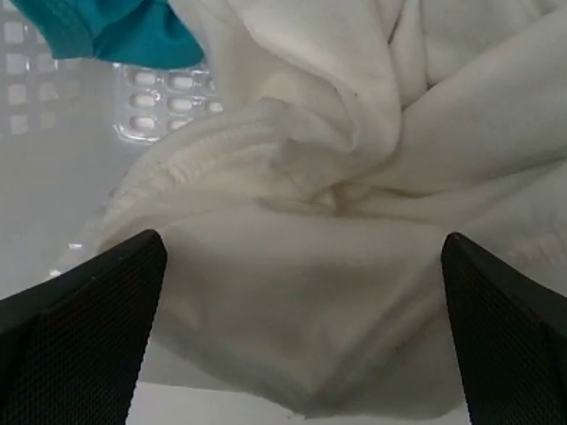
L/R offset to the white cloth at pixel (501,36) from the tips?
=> Right 5.2 cm
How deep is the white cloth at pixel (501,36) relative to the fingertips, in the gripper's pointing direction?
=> Approx. 4.0 cm
